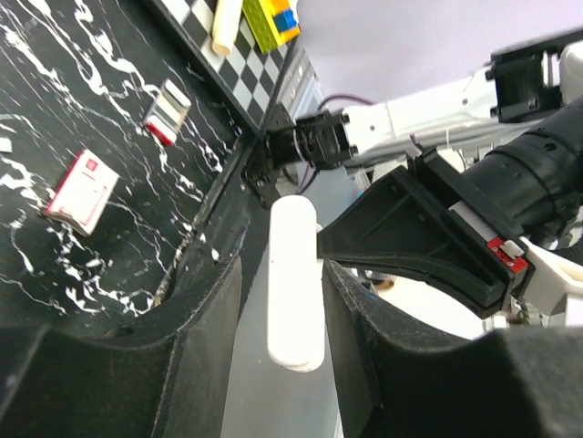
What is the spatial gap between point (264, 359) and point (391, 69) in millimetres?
623

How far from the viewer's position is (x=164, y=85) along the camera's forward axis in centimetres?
42.3

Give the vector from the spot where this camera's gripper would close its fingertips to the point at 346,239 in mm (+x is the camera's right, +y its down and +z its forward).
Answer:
(44, -6, 96)

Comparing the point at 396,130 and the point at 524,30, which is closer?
the point at 396,130

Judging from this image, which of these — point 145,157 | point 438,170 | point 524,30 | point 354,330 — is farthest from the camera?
point 524,30

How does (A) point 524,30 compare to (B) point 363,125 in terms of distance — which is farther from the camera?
(A) point 524,30

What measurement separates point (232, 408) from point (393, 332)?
0.461 metres

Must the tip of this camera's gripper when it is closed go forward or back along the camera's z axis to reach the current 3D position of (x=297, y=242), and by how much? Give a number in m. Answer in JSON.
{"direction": "forward", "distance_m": 0.071}

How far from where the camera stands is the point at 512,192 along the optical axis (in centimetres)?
20.2

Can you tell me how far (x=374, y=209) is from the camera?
0.806ft

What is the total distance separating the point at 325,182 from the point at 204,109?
0.371 meters

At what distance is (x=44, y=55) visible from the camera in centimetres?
31.3

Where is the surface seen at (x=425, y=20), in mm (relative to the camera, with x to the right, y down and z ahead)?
(263, -375, 658)

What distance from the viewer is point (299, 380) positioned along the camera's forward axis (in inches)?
24.09

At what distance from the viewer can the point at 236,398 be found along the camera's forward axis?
1.553ft

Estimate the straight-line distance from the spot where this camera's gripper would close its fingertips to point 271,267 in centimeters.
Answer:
7.0

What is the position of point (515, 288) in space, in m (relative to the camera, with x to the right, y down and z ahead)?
(0.129, 0.037, 0.197)

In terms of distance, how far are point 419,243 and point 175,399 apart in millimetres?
191

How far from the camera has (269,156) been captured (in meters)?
0.586

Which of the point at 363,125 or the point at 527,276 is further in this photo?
the point at 363,125

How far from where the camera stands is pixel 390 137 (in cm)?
49.9

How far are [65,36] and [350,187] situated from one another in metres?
0.698

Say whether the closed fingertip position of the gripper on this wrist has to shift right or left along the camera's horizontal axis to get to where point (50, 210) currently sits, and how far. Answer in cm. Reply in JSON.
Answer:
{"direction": "left", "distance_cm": 19.4}

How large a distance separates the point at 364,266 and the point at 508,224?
0.093 m

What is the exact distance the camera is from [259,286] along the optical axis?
0.544m

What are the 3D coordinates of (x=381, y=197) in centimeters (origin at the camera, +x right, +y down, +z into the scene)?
(6.7, -1.7, 24.6)

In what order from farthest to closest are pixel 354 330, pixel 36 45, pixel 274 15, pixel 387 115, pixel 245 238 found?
pixel 274 15, pixel 245 238, pixel 387 115, pixel 36 45, pixel 354 330
